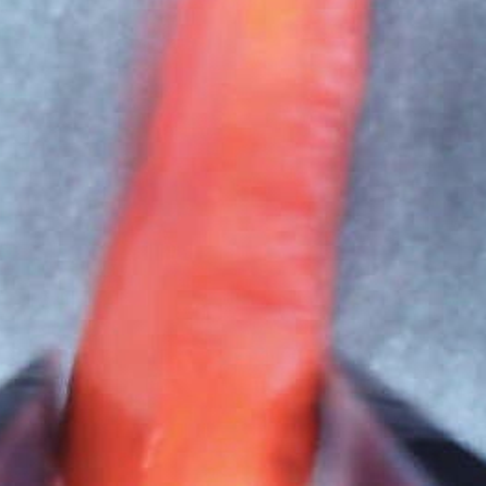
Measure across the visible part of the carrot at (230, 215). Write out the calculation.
True size ≈ 3.2 cm
Edges: (122, 204), (338, 226)
Size in the image = √((338 − 122)² + (226 − 204)²) = 217 px
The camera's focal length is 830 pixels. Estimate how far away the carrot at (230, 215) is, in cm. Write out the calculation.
Distance = focal length × true size ÷ size in the image = 830 × 3.2 ÷ 217 = 12.2 cm
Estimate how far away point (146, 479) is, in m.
0.113
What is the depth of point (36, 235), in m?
0.151
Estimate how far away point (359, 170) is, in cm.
14.3
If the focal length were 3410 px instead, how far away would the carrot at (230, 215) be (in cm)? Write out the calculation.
Distance = focal length × true size ÷ size in the image = 3410 × 3.2 ÷ 217 = 50.3 cm
